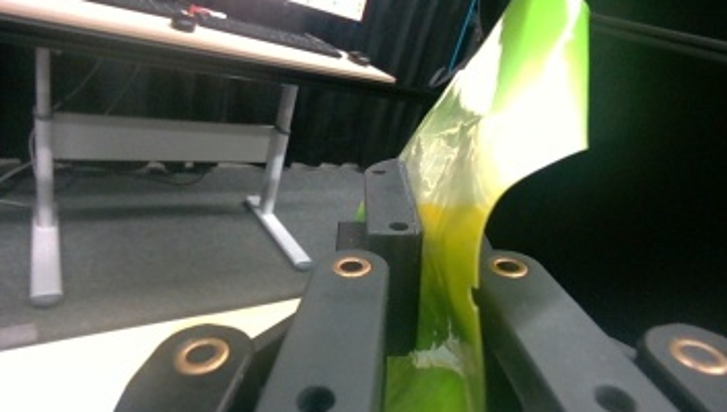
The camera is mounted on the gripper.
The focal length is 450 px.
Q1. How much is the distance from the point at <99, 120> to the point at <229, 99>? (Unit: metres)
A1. 0.63 m

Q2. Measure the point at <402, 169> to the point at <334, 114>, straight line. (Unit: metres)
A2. 2.29 m

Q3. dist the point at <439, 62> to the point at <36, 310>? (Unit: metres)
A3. 2.18 m

